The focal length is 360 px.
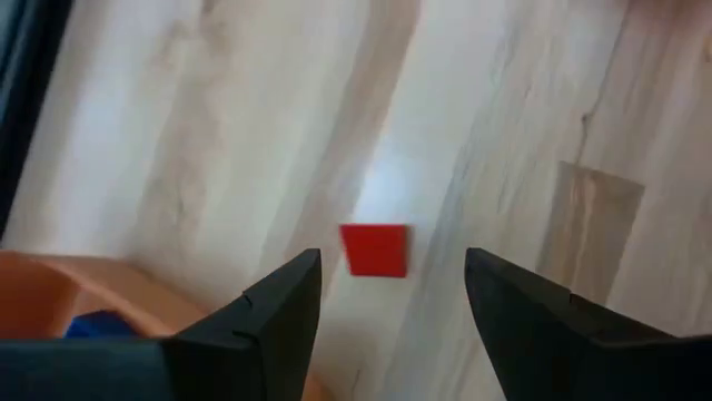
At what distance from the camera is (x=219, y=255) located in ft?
0.692

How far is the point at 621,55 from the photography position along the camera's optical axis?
0.569 feet

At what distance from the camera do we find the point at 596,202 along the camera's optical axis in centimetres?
17.3

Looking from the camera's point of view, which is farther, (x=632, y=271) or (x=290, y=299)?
(x=632, y=271)

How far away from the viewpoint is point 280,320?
68 millimetres

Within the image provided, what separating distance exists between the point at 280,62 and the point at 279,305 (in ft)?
0.572

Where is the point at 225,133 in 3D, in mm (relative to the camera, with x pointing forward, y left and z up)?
(213, 79, 42)

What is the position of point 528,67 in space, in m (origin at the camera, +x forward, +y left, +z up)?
(0.181, -0.086, 0.069)

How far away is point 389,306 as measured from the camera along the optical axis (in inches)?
7.52

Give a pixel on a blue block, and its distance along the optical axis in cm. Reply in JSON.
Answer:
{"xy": [96, 326], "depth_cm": 18.6}

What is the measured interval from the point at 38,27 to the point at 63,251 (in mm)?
144

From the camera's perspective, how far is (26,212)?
0.785 ft

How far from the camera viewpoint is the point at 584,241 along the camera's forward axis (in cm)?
17.4

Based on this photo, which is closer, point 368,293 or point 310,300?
point 310,300

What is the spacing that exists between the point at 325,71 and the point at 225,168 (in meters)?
0.081

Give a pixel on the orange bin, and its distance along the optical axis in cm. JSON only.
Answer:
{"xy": [46, 295], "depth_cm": 20.2}

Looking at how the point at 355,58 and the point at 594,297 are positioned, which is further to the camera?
the point at 355,58

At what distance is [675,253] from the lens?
0.166 metres

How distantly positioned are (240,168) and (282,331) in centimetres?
15.8
